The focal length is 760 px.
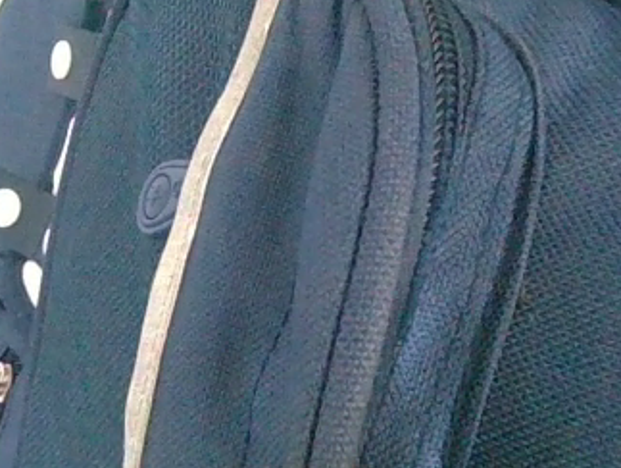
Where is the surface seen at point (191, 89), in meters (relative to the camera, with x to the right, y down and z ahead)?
(-0.021, -0.025, 0.132)

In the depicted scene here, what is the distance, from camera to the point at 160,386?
0.117 meters

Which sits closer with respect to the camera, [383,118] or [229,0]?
[383,118]

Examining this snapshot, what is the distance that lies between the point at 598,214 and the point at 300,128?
44 millimetres

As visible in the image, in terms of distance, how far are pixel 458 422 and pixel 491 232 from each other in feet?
0.081

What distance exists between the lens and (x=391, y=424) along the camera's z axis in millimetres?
92

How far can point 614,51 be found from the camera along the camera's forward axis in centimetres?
11.6

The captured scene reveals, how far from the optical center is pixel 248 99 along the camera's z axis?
0.117m

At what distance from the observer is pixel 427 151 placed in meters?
0.087

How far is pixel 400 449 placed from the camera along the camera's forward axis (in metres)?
0.093

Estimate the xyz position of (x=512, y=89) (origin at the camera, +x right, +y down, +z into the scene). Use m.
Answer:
(0.027, -0.020, 0.104)

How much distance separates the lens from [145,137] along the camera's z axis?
140 mm

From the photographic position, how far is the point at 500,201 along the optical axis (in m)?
0.099

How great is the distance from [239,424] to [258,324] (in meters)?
0.015

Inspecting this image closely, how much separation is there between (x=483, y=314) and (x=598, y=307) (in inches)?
0.71

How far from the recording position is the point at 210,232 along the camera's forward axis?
0.381ft

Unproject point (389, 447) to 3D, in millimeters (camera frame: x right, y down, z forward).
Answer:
(10, 26, 92)

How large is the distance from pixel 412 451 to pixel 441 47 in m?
0.049

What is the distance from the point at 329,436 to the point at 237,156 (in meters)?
0.051
